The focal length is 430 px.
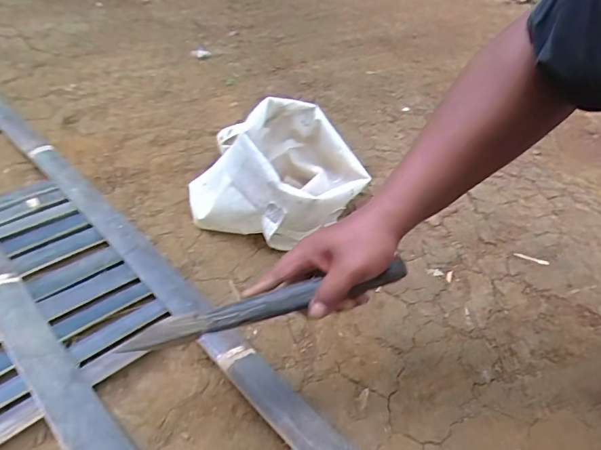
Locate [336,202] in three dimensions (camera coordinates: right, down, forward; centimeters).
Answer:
(4.9, -3.1, 59.7)

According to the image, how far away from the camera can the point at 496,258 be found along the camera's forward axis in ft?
2.179

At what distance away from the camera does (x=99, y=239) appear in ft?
2.031

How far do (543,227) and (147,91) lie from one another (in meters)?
0.851

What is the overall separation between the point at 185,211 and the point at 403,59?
87.4 cm

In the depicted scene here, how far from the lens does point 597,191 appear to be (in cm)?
81.9

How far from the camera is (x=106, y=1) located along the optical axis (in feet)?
4.429

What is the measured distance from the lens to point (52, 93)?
950 mm

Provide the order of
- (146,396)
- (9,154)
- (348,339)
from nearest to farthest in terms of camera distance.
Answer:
(146,396), (348,339), (9,154)

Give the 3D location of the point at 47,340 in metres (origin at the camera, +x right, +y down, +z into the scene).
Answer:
(-0.278, 0.127, 0.478)

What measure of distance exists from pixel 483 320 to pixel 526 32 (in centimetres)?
36.2

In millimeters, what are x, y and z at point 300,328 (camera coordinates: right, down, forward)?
(0, 131, 549)

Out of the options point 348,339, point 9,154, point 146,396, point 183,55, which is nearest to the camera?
point 146,396

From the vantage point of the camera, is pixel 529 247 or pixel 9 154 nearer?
pixel 529 247

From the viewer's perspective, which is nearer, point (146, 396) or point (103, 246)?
point (146, 396)

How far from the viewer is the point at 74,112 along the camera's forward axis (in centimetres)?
88.5

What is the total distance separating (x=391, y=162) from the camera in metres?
0.830

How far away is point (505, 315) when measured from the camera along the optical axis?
1.916 feet

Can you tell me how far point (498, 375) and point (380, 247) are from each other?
25.4cm

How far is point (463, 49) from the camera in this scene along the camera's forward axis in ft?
4.426

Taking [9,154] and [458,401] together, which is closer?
[458,401]

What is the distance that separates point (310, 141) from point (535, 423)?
50.0 centimetres

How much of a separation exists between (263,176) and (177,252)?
0.183 m
